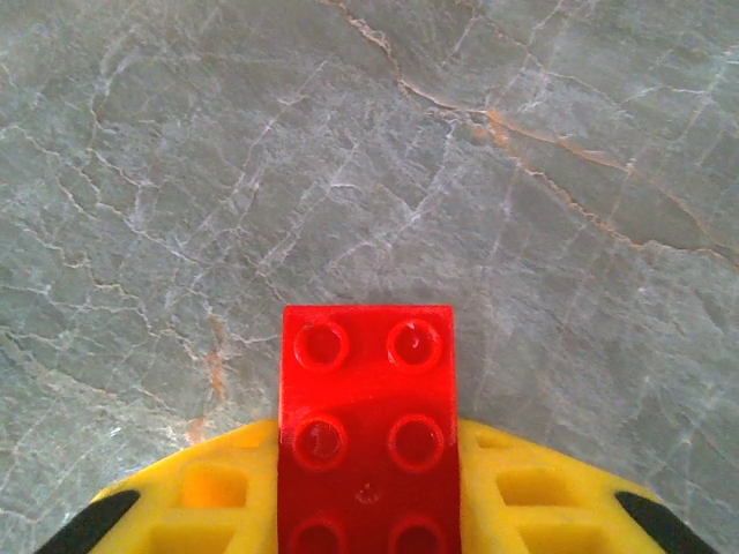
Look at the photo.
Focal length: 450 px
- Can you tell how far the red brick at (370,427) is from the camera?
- about 7.4 cm
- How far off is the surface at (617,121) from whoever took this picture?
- about 11.5 cm
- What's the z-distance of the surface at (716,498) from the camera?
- about 9.5 cm
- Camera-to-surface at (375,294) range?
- about 10.5 cm
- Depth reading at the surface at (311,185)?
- about 11.1 cm
